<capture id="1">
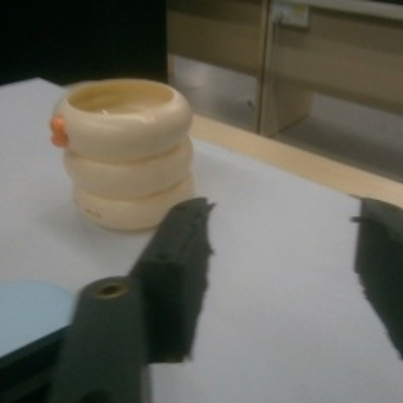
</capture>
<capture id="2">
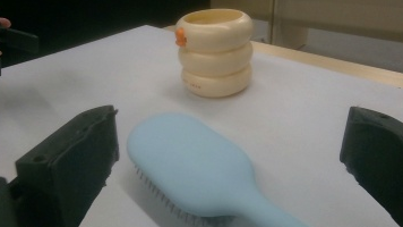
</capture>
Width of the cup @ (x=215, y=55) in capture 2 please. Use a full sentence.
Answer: A grasp on the cup @ (x=215, y=55) in capture 2 requires a jaw opening of about 95 mm.
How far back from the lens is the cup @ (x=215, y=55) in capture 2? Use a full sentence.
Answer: Relative to the camera, the cup @ (x=215, y=55) in capture 2 sits at a depth of 302 mm.
